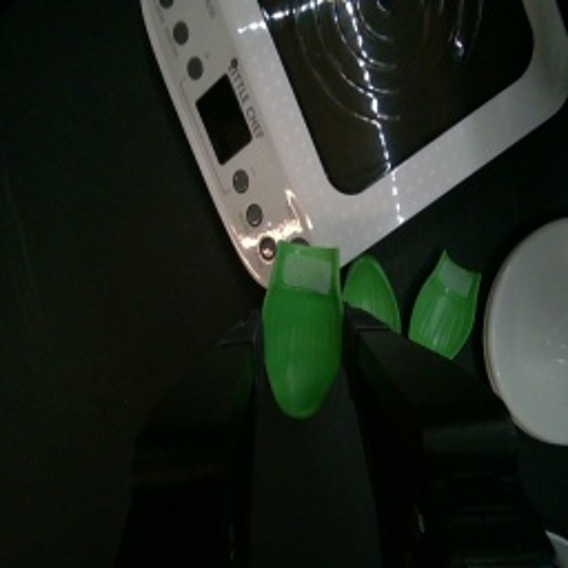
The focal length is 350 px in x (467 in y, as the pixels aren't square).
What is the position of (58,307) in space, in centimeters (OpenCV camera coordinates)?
(-13.0, 1.1, 19.8)

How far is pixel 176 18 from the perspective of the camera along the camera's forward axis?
17.6 cm

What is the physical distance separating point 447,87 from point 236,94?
0.112 metres

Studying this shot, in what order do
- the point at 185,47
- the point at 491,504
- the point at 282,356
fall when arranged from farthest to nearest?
1. the point at 185,47
2. the point at 282,356
3. the point at 491,504

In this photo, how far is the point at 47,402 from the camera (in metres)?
0.198

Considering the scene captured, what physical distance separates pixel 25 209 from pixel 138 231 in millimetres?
65

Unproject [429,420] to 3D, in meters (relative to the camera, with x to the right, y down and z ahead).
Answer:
(0.030, 0.022, 0.072)

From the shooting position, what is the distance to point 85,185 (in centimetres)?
19.7

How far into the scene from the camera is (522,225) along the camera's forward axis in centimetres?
20.6

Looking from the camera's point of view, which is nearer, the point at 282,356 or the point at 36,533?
the point at 282,356

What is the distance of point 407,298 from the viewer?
8.00 inches

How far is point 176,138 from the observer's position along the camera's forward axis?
0.197 metres

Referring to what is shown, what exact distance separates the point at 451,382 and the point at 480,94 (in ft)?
0.506

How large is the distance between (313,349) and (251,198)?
76 mm

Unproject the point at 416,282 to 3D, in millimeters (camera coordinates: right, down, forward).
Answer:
(76, 0, 203)

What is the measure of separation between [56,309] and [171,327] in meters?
0.067

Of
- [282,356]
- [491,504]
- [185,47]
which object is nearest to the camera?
[491,504]

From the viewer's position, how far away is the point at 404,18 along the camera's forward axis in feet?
0.605

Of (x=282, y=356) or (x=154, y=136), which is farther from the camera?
(x=154, y=136)

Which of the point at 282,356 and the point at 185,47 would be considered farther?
the point at 185,47

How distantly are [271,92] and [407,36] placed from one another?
77mm

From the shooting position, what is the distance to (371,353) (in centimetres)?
10.1

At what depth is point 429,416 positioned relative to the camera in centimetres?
7.3
